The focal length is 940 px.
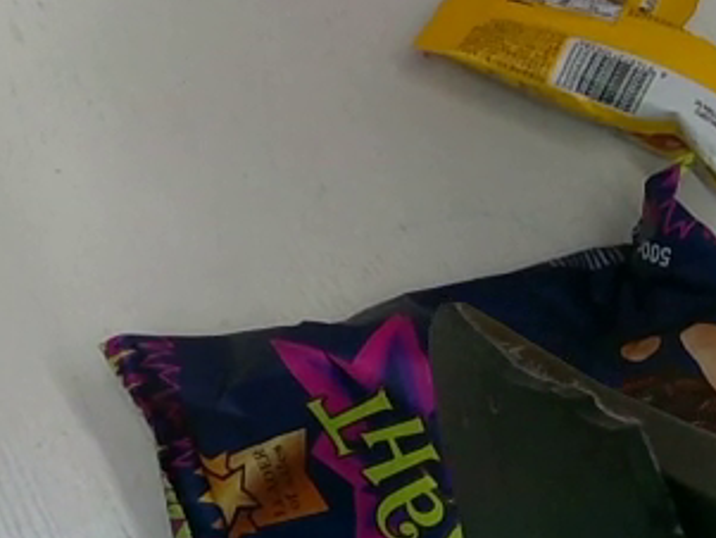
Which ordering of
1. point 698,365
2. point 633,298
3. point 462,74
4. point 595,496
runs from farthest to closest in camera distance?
point 462,74, point 633,298, point 698,365, point 595,496

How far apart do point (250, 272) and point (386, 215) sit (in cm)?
5.5

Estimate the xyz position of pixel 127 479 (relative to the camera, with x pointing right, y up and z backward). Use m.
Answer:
(-0.082, -0.074, -0.325)

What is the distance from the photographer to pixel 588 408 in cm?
10.5

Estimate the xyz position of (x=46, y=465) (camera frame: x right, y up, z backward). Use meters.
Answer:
(-0.111, -0.070, -0.322)

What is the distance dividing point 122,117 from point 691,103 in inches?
7.94

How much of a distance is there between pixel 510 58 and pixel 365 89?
0.057 metres

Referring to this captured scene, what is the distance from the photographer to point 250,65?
1.182 feet

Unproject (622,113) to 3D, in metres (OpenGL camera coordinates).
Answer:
(0.088, 0.054, -0.333)

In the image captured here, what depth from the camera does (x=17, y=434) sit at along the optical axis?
0.323m

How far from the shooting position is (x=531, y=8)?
350mm

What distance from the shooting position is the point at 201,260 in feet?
1.125

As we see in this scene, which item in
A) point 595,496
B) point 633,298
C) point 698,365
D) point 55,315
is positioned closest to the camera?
point 595,496

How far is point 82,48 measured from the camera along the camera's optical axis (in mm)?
355

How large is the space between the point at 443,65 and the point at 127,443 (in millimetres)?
186

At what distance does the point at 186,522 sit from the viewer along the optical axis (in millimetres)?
296

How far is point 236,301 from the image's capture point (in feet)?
1.120

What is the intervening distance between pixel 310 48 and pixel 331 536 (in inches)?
7.28

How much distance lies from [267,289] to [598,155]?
5.28 inches

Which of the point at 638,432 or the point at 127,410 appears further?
the point at 127,410

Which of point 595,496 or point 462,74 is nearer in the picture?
point 595,496

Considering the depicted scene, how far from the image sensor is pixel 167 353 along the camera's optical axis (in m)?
0.295
